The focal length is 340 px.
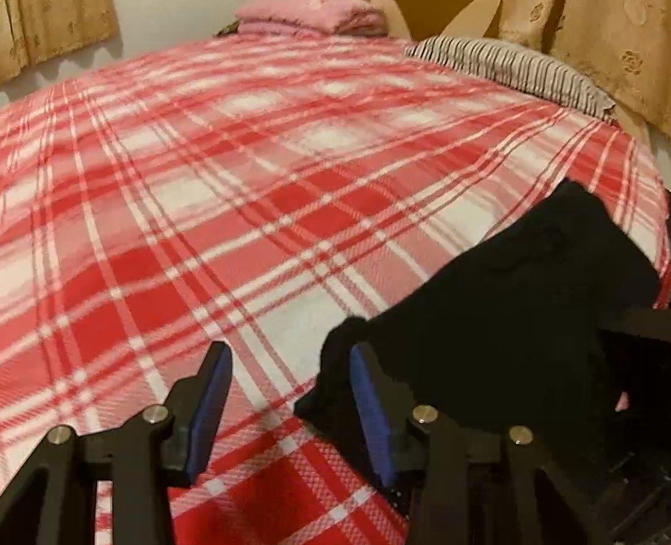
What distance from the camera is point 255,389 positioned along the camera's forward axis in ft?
0.500

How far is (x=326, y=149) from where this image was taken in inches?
12.62

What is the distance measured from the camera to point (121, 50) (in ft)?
4.672

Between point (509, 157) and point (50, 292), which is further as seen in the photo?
point (509, 157)

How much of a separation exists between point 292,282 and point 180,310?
68mm

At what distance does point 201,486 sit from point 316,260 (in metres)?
0.146

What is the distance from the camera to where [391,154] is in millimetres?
323

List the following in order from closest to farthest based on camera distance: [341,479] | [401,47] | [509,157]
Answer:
[341,479], [509,157], [401,47]

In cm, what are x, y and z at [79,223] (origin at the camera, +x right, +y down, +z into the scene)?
(-20.9, -4.0, 21.5)

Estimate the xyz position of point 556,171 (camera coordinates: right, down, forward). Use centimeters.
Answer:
(26.4, -11.4, 31.8)

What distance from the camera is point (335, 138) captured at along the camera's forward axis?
13.43 inches

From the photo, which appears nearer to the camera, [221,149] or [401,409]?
[401,409]

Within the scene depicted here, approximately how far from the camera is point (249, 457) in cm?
13.0

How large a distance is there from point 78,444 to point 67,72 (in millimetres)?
2294

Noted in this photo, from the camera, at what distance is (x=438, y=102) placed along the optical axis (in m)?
0.496

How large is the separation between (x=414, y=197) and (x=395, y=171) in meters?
0.041

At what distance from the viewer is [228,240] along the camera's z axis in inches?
8.66

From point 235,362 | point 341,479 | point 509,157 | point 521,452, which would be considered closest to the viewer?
point 521,452

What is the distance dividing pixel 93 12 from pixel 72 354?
2.192 metres

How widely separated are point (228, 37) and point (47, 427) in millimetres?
1490

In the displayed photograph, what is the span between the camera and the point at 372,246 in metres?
0.225

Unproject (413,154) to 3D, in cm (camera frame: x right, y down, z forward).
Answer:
(8.3, -12.1, 32.6)
